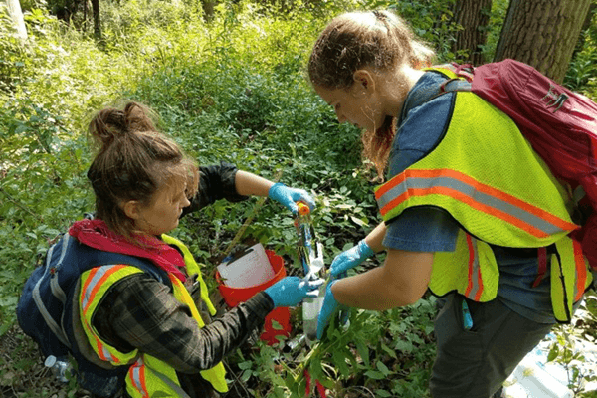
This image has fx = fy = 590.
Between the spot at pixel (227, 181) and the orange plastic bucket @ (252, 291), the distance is 0.38 m.
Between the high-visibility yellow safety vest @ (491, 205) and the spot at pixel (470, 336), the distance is 0.42 m.
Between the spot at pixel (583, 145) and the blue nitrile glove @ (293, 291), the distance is 0.84 m.
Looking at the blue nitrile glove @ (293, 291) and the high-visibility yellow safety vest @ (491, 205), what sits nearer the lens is the high-visibility yellow safety vest.
